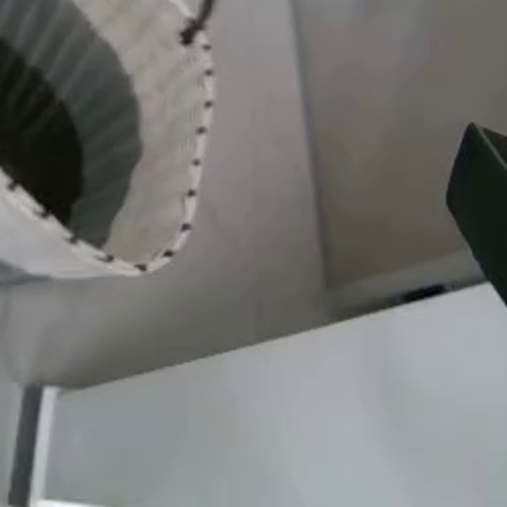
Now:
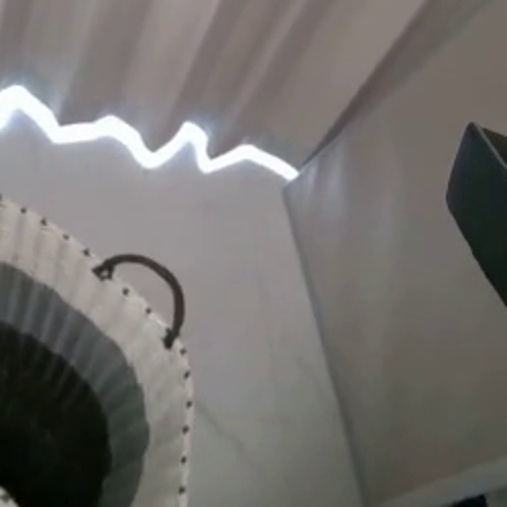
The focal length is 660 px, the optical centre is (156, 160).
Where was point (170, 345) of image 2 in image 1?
[190, 40]
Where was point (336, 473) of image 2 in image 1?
[300, 254]
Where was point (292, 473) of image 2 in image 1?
[257, 246]
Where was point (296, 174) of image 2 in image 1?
out of view
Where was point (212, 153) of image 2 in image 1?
out of view
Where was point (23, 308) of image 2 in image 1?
out of view
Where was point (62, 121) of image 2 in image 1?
out of view
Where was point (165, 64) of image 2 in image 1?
out of view
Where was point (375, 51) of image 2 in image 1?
out of view
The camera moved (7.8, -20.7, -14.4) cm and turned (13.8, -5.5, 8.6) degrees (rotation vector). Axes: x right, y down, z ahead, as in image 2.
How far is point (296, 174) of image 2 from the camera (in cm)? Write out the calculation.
Same point in image 1: out of view, so can't triangulate
Depth ≈ 167.8 cm
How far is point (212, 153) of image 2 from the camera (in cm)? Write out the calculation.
Same point in image 1: out of view, so can't triangulate
Depth ≈ 162.4 cm
